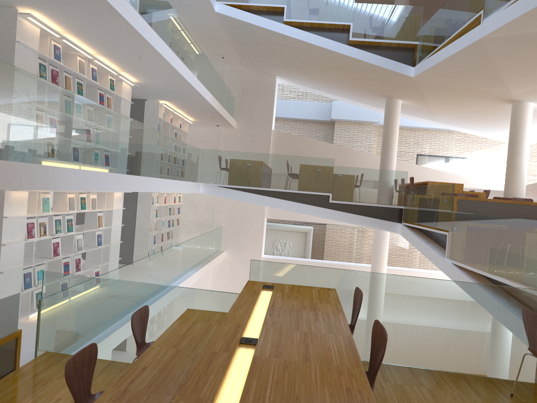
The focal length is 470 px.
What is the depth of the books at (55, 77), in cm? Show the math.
Edges: (54, 69), (55, 84)
True size ≈ 21.0 cm
Size in pixels = √((55 - 54)² + (84 - 69)²) = 15 px
Depth = focal length · true size / size in pixels = 470 · 21.0 / 15 = 658.0 cm
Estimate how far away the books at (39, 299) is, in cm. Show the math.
Edges: (38, 291), (37, 308)
True size ≈ 22.5 cm
Size in pixels = √((38 - 37)² + (308 - 291)²) = 17 px
Depth = focal length · true size / size in pixels = 470 · 22.5 / 17 = 622.1 cm
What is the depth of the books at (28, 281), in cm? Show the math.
Edges: (27, 272), (28, 289)
True size ≈ 21.8 cm
Size in pixels = √((28 - 27)² + (289 - 272)²) = 17 px
Depth = focal length · true size / size in pixels = 470 · 21.8 / 17 = 602.7 cm
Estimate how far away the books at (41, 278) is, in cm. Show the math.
Edges: (40, 269), (40, 285)
True size ≈ 21.4 cm
Size in pixels = 285 - 269 = 16 px
Depth = focal length · true size / size in pixels = 470 · 21.4 / 16 = 628.6 cm
